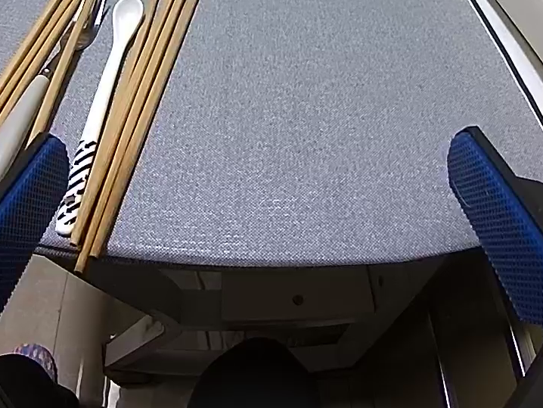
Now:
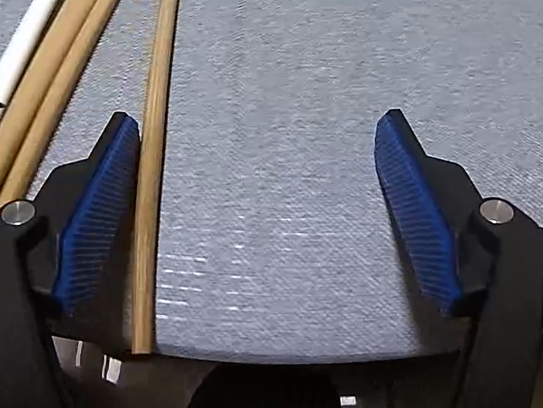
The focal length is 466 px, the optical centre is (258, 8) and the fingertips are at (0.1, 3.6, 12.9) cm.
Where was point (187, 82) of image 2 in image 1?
[197, 126]
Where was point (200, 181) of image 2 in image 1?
[208, 177]
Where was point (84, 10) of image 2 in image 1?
[134, 88]
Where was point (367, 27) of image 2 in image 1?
[302, 93]
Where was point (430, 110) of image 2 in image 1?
[335, 139]
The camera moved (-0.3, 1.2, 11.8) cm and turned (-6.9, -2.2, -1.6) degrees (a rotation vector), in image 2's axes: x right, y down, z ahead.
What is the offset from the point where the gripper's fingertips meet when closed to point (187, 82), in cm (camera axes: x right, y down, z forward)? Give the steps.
In image 1: (197, 126)
Lens distortion: too large to triangulate
Depth ≈ 14.3 cm
Right of the camera = (x - centre x) · depth / focal length = (187 - 258) · 14.3 / 466 = -2.2 cm
Down from the camera = (y - centre y) · depth / focal length = (82 - 8) · 14.3 / 466 = 2.3 cm
From the fingertips = (right, down, depth) - fingertips = (-2.2, 2.3, 14.3) - (0.1, 3.6, 12.9) = (-2.3, -1.3, 1.4) cm
Would closing now pinch that exact spot? no
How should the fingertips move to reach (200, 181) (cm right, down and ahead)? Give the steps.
In image 1: (208, 177)
Lens distortion: too large to triangulate
Depth ≈ 11.7 cm
Right of the camera ≈ -1.5 cm
Down from the camera ≈ 4.6 cm
From the fingertips = (right, down, depth) - fingertips = (-1.5, 4.6, 11.7) - (0.1, 3.6, 12.9) = (-1.6, 1.0, -1.2) cm
Would closing now pinch that exact spot? yes
